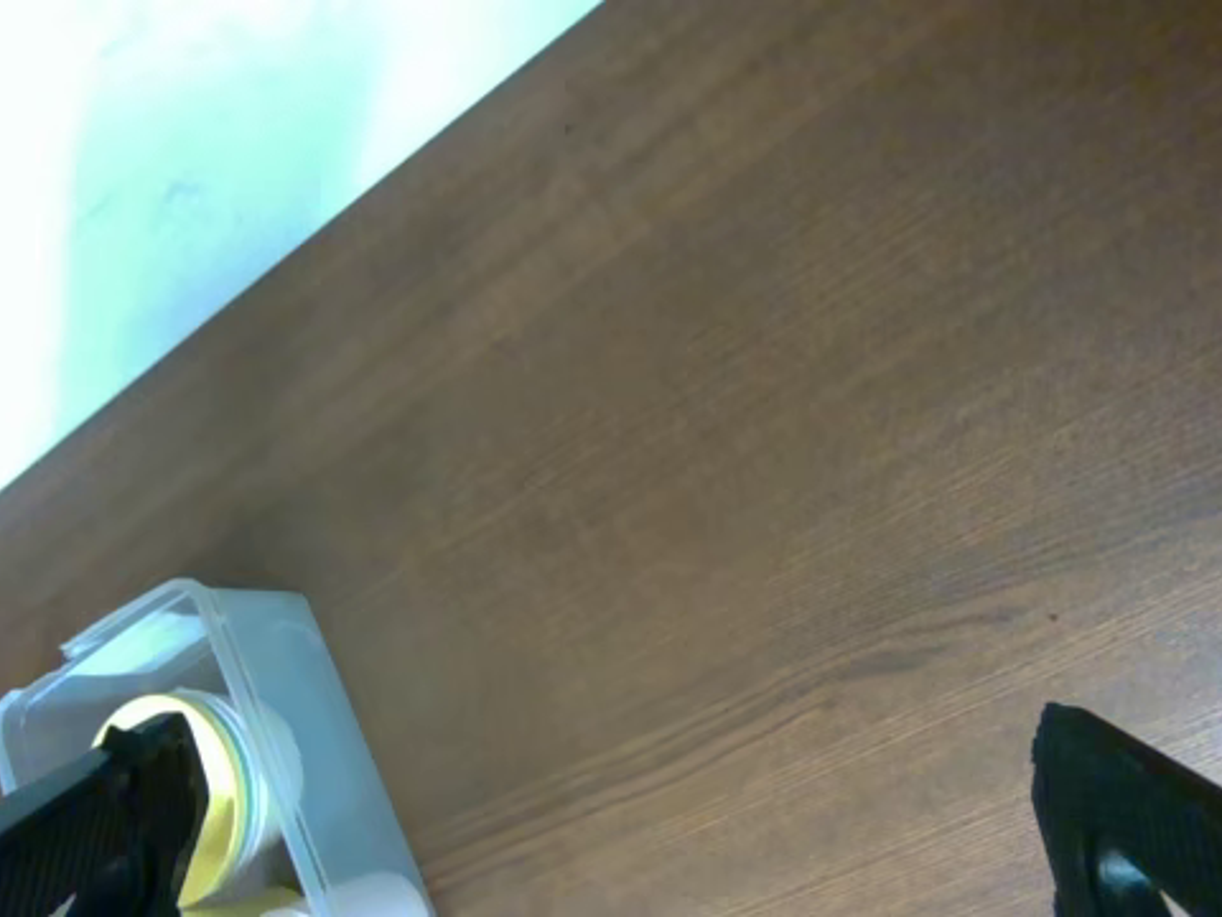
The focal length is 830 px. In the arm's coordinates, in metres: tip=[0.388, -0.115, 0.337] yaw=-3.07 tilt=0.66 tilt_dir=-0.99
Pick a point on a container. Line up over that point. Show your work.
Container: pixel (217, 640)
Going straight down, the gripper lands at: (843, 615)
Gap right in the image ≈ -0.315 m
Gap up in the image ≈ -0.019 m
Image right, in the arm's axes = (cos(yaw), sin(yaw)) = (cos(-3.07), sin(-3.07)) = (-0.997, -0.072)
Image up, in the arm's axes = (-sin(yaw), cos(yaw)) = (0.072, -0.997)
Move = gap right × image right + gap up × image up = -0.315 × (-0.997, -0.072) + (-0.019) × (0.072, -0.997) = (0.313, 0.042) m
Goal = tip + move = (0.388, -0.115) + (0.313, 0.042) = (0.701, -0.073) m
Distance to move = √(0.313² + 0.042²) = 0.316 m
Lined up already (within 0.02 m)? 0.316 ≥ 0.02, so no
